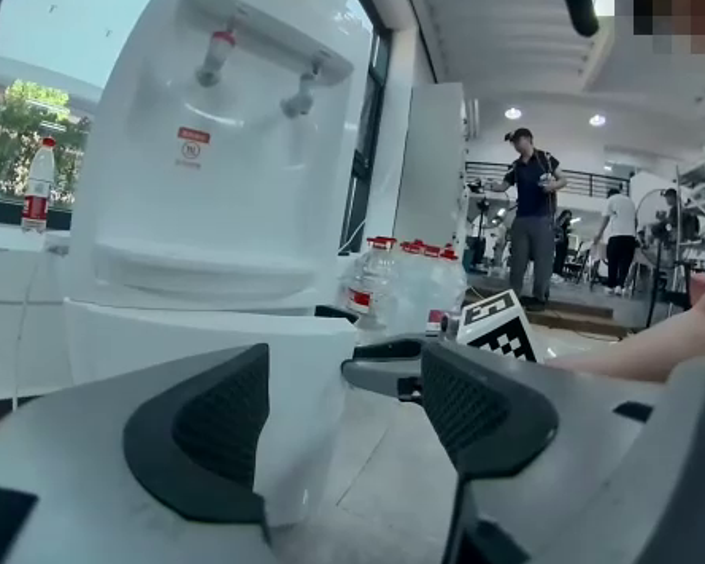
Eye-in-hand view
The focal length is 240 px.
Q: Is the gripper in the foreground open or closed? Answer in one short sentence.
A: The gripper is open.
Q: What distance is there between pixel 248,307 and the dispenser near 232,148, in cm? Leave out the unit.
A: 18.2
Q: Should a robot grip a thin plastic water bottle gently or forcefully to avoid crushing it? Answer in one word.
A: Gently
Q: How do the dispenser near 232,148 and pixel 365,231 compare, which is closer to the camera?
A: dispenser near 232,148
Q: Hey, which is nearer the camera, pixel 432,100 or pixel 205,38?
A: pixel 205,38
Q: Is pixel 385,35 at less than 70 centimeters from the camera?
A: no
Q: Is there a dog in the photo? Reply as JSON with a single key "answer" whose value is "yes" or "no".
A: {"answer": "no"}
